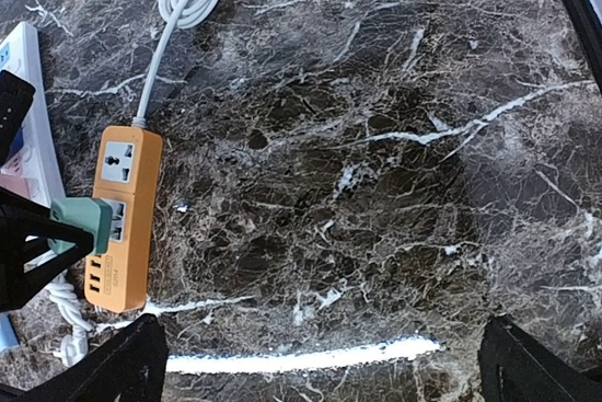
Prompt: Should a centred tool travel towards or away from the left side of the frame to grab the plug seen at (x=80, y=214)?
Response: towards

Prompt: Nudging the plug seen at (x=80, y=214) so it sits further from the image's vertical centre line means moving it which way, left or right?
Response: left

